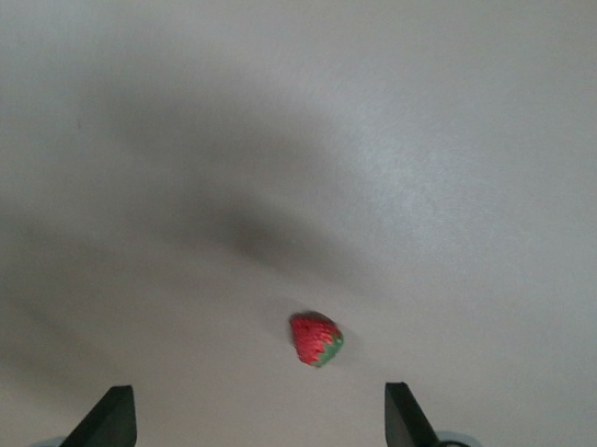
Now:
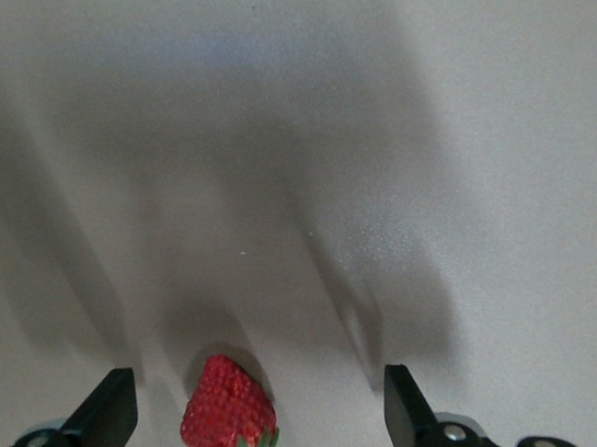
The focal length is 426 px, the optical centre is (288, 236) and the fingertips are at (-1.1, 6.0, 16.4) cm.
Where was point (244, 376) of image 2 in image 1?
[311, 319]
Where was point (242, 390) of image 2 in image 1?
[313, 325]
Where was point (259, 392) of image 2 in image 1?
[321, 321]
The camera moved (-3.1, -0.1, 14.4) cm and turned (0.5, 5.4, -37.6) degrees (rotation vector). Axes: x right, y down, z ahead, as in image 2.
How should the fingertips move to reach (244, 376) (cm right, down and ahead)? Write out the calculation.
Match in image 1: (311, 319)
Lens distortion: small
Corrected for the turn = (311, 319) rotated by (-0.5, -5.4, 37.6) degrees = (217, 307)
Disparity in y = 307 - 376 = -69 px
Pixels from centre = 307 - 236 = 71 px
Depth = (focal length * move down - pixels from centre * move ahead) / disparity = (426 * (-0.1) - 71 * 14.4) / (-69) = (-42.6 - 1022.4) / (-69) = -1065 / (-69) = 15.4 cm
Right of the camera = (x - centre x) * depth / focal length = (244 - 288) * 15.4 / 426 = -1.6 cm
Down from the camera = (y - centre y) * depth / focal length = (376 - 236) * 15.4 / 426 = 5.1 cm
Offset = (right, down, depth) - fingertips = (-1.6, 5.1, 15.4) - (-1.1, 6.0, 16.4) = (-0.5, -0.9, -1.0) cm
Between the fingers? yes
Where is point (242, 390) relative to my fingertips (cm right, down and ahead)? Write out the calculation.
Match in image 1: (313, 325)
Lens distortion: small
Corrected for the turn = (313, 325) rotated by (-0.5, -5.4, 37.6) degrees = (215, 313)
Disparity in y = 313 - 390 = -77 px
Pixels from centre = 313 - 236 = 77 px
Depth = (focal length * move down - pixels from centre * move ahead) / disparity = (426 * (-0.1) - 77 * 14.4) / (-77) = (-42.6 - 1108.8) / (-77) = -1151.4 / (-77) = 15.0 cm
Right of the camera = (x - centre x) * depth / focal length = (242 - 288) * 15.0 / 426 = -1.6 cm
Down from the camera = (y - centre y) * depth / focal length = (390 - 236) * 15.0 / 426 = 5.4 cm
Offset = (right, down, depth) - fingertips = (-1.6, 5.4, 15.0) - (-1.1, 6.0, 16.4) = (-0.5, -0.6, -1.4) cm
Between the fingers? yes
